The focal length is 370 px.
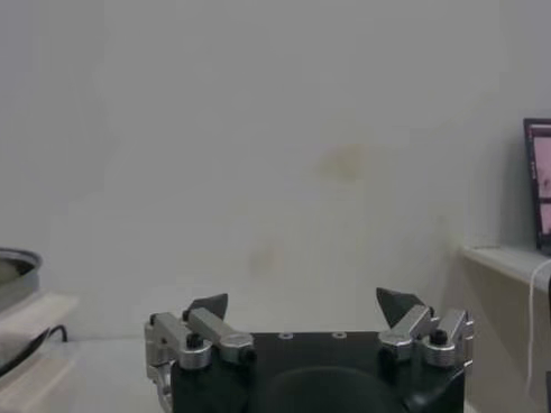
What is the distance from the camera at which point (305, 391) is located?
126 millimetres

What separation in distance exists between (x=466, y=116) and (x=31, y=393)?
77.6 centimetres

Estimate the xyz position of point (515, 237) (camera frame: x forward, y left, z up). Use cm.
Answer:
(74.5, -49.8, -6.4)

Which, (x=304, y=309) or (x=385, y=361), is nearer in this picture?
(x=385, y=361)

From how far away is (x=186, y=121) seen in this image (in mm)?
665

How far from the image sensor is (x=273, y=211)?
694mm

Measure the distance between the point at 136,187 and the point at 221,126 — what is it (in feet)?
0.619

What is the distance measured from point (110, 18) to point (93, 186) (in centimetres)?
28.8

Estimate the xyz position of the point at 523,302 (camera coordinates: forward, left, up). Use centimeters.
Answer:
(75.9, -52.7, -20.4)

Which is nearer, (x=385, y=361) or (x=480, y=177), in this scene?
(x=385, y=361)

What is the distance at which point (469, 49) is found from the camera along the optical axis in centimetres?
69.5

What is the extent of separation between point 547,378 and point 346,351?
50.5cm

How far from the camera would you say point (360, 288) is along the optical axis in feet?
2.378

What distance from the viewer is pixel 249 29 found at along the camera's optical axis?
65.7 cm

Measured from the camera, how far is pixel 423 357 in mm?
148

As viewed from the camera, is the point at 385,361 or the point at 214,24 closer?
the point at 385,361

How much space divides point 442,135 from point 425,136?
0.114 feet

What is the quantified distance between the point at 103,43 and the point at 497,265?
2.557ft

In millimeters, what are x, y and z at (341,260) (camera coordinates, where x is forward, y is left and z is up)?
(716, -129, -106)

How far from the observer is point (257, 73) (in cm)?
66.6

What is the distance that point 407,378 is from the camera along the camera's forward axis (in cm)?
13.5
